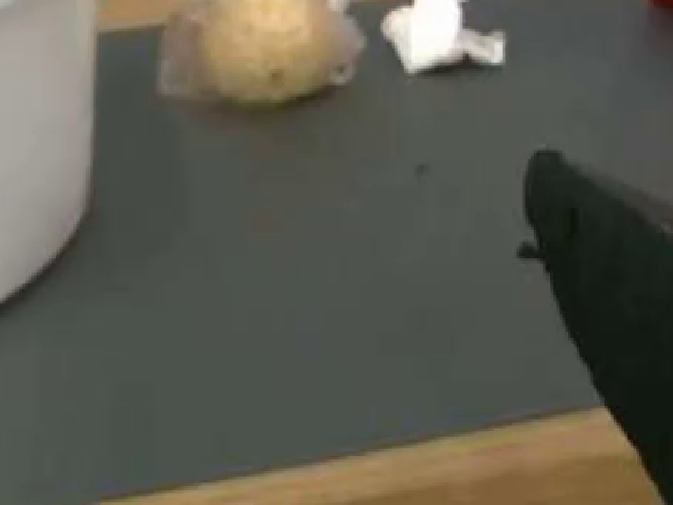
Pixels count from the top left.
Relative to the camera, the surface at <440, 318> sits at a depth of 27 cm.
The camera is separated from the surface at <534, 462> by 23 cm.
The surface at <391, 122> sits 40 cm from the camera.
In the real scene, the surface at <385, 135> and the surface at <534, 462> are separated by 18 cm, point to point.
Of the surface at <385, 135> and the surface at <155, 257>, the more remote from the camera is the surface at <385, 135>.
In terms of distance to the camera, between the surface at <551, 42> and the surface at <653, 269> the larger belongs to the surface at <551, 42>.
